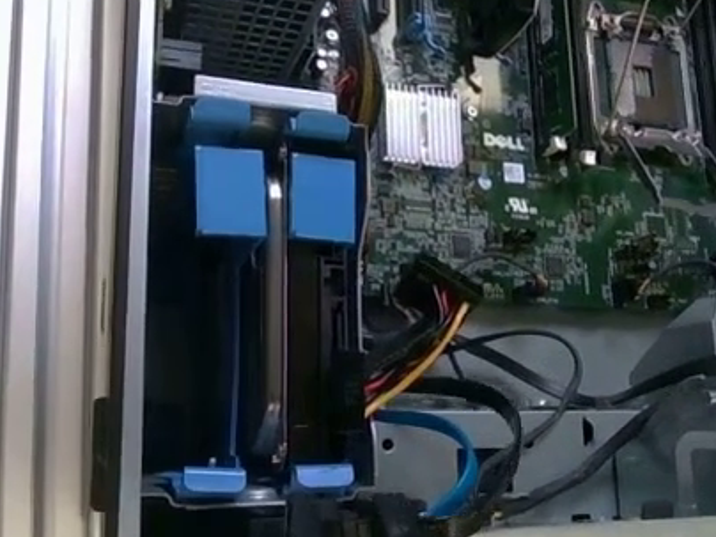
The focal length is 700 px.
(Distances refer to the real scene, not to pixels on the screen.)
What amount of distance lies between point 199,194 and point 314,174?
0.118 feet

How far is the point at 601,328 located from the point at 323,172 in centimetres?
26.6

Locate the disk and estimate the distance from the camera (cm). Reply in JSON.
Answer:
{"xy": [302, 314], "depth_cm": 20.8}

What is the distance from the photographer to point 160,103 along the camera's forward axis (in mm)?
202

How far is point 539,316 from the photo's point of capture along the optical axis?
409 millimetres

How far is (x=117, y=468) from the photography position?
16.5 centimetres

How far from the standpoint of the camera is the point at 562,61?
0.404 meters

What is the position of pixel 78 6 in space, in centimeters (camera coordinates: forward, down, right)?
(37.1, -14.0, -14.9)

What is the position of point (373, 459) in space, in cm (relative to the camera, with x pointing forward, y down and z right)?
(19.9, 5.5, 0.4)

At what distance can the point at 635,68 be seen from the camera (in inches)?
18.05

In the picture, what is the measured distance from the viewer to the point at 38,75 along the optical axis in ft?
1.164

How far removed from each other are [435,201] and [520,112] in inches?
3.20

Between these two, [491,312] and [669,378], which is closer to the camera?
[669,378]

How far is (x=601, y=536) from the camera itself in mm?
206

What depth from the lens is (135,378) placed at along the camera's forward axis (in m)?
0.171

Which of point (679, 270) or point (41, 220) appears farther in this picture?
point (679, 270)

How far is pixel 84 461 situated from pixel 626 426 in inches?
9.52
